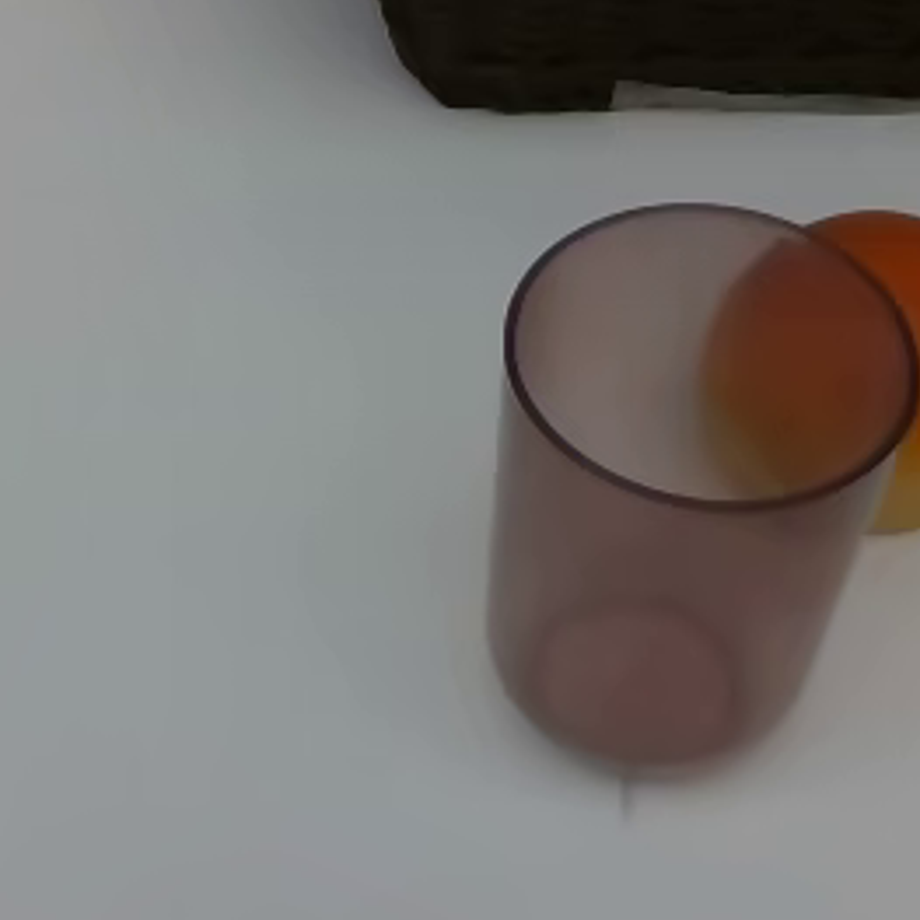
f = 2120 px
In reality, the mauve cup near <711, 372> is 0.065 meters wide.
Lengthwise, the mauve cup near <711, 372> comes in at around 0.107 meters.
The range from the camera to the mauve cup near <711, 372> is 0.406 meters.
